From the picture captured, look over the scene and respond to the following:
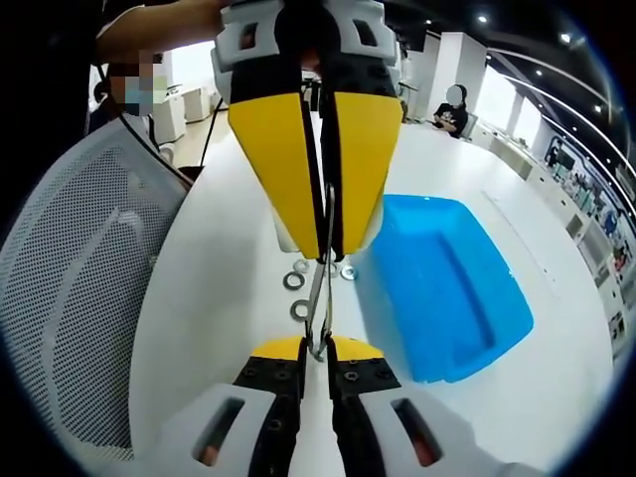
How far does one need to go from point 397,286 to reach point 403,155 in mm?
362

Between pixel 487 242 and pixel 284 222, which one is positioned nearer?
pixel 284 222

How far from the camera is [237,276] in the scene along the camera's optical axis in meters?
0.176

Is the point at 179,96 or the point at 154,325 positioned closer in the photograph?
the point at 154,325

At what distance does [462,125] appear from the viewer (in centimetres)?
155.5

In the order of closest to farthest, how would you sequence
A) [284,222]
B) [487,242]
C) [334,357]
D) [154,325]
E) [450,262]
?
[284,222], [334,357], [154,325], [487,242], [450,262]

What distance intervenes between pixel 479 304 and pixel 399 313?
0.103 metres

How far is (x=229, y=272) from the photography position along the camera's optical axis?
7.02 inches

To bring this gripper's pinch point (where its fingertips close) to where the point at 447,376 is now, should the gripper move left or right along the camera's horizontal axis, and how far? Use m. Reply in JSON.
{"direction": "right", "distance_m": 0.070}

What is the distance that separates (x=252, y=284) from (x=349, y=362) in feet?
0.392

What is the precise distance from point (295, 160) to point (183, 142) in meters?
3.256

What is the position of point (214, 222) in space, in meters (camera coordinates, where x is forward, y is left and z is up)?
(0.220, 0.121, 0.024)

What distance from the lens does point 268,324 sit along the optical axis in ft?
0.494

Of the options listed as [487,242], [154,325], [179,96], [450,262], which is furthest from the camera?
[179,96]

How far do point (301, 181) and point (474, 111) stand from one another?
4.875 m

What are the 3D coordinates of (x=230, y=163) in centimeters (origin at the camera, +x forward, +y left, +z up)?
(32.0, 15.4, 13.7)

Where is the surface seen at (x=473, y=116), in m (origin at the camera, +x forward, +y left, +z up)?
(1.529, -1.691, 1.390)

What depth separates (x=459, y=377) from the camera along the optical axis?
0.082m

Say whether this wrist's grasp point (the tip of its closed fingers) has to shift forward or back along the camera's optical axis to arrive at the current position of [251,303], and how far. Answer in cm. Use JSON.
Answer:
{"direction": "forward", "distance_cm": 3.5}

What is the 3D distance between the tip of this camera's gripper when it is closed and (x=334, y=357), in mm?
44

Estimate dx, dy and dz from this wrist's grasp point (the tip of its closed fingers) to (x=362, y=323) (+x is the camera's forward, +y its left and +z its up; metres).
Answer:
(0.032, -0.030, -0.003)

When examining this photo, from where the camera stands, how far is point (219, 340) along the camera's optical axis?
5.32 inches

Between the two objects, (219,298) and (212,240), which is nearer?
(219,298)

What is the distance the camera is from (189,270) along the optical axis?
0.568 ft

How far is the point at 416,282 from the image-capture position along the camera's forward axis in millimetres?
130

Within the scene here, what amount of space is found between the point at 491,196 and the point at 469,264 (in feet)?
1.024

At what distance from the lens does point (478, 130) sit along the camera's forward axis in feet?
6.766
